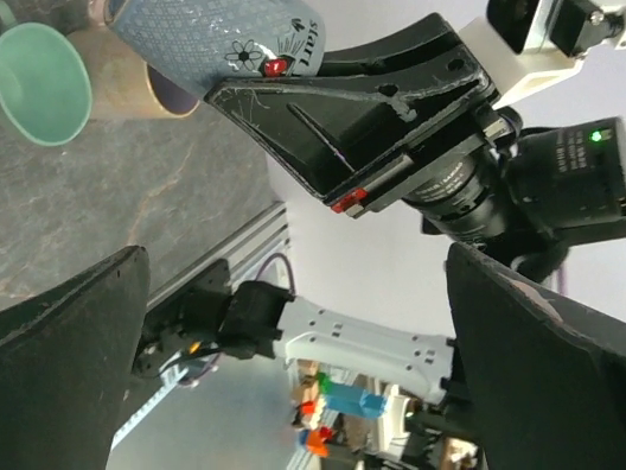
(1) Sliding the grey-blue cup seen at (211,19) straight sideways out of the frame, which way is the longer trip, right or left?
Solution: Right
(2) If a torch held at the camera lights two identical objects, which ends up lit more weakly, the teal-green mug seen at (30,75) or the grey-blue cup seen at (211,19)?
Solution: The teal-green mug
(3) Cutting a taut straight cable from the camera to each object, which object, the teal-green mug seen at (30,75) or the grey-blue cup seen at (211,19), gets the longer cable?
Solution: The teal-green mug
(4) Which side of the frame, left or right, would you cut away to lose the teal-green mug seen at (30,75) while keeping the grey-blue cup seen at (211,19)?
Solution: Left
